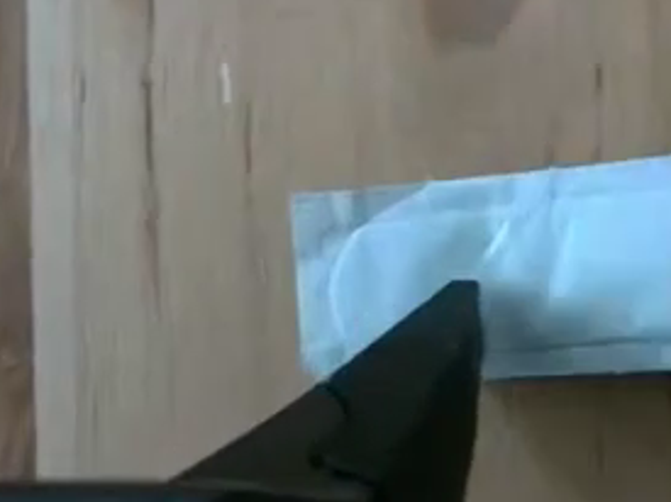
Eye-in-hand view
the camera and the flat white sachet @ [596, 266] more than 2 inches apart?
yes

What's the distance from my viewpoint to the point at [520, 388] in inches? Just the number.
4.3

How far does the point at [335, 123] lie from the point of view of this shot in inches? Just the number.
4.6

Roughly how far is the point at [335, 123] from the point at [520, 388] in the actual scene in inches? Just the number.
1.8

How far from the camera would you say the point at [535, 400] is in inches? Just the number.
4.3

How far back from the lens is the point at [362, 283] in inches? Just the number.
4.3

I want to know how far the point at [328, 279] is from the camera. In inches, please. Just the number.
4.4

